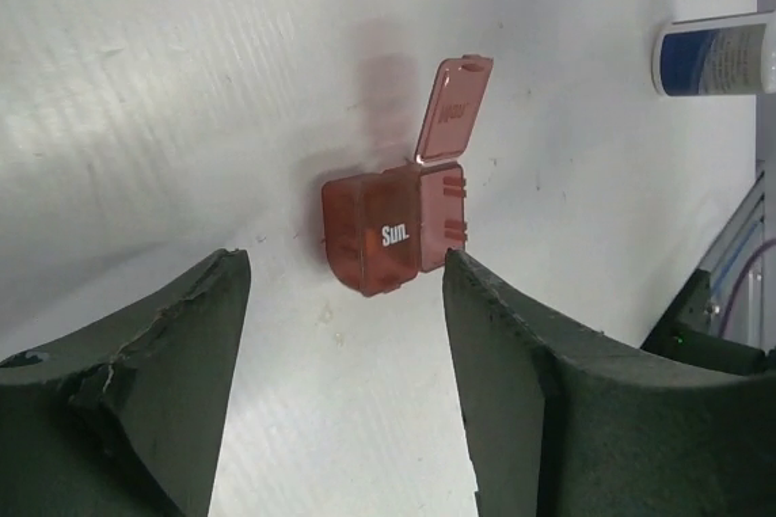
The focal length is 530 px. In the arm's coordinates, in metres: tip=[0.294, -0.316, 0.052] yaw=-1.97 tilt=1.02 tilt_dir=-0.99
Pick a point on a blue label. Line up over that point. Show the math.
Blue label: pixel (684, 52)
Going straight down, the gripper lands at: (268, 242)
Error right in the image ≈ 0.300 m
Error up in the image ≈ 0.094 m
Image right, in the arm's axes = (cos(yaw), sin(yaw)) = (cos(-1.97), sin(-1.97)) = (-0.389, -0.921)
Image up, in the arm's axes = (-sin(yaw), cos(yaw)) = (0.921, -0.389)
Move = error right × image right + error up × image up = 0.300 × (-0.389, -0.921) + 0.094 × (0.921, -0.389) = (-0.030, -0.313) m
Goal = tip + move = (0.294, -0.316) + (-0.030, -0.313) = (0.264, -0.629) m
Length of the move = √((-0.030)² + (-0.313)²) = 0.314 m
Lined up before moving (within 0.02 m)? 0.314 ≥ 0.02, so no
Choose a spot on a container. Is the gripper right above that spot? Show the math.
Container: pixel (394, 221)
Going straight down, the gripper lands at: (268, 242)
Error right in the image ≈ 0.034 m
Error up in the image ≈ 0.006 m
Image right, in the arm's axes = (cos(yaw), sin(yaw)) = (cos(-1.97), sin(-1.97)) = (-0.389, -0.921)
Image up, in the arm's axes = (-sin(yaw), cos(yaw)) = (0.921, -0.389)
Move = error right × image right + error up × image up = 0.034 × (-0.389, -0.921) + 0.006 × (0.921, -0.389) = (-0.008, -0.034) m
Goal = tip + move = (0.294, -0.316) + (-0.008, -0.034) = (0.286, -0.350) m
Length of the move = √((-0.008)² + (-0.034)²) = 0.035 m
Lined up (within 0.02 m)? 0.035 ≥ 0.02, so no
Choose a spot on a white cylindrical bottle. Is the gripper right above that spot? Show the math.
White cylindrical bottle: pixel (716, 54)
Going straight down, the gripper lands at: (268, 242)
Error right in the image ≈ 0.300 m
Error up in the image ≈ 0.090 m
Image right, in the arm's axes = (cos(yaw), sin(yaw)) = (cos(-1.97), sin(-1.97)) = (-0.389, -0.921)
Image up, in the arm's axes = (-sin(yaw), cos(yaw)) = (0.921, -0.389)
Move = error right × image right + error up × image up = 0.300 × (-0.389, -0.921) + 0.090 × (0.921, -0.389) = (-0.034, -0.311) m
Goal = tip + move = (0.294, -0.316) + (-0.034, -0.311) = (0.260, -0.627) m
Length of the move = √((-0.034)² + (-0.311)²) = 0.313 m
Lined up (within 0.02 m)? 0.313 ≥ 0.02, so no
